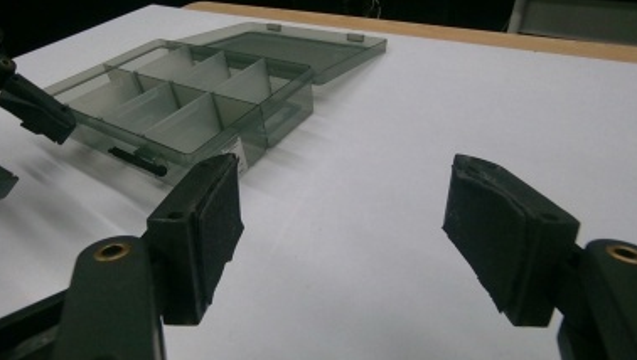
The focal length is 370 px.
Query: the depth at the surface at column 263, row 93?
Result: 31.4 centimeters.
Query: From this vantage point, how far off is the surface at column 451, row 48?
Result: 38.4 centimeters.
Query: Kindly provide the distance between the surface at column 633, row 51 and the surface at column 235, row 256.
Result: 43.7 centimeters.
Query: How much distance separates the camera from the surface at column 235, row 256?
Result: 20.4 centimeters.
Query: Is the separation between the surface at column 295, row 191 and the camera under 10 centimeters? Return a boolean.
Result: False
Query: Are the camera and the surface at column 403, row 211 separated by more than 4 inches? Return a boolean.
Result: True
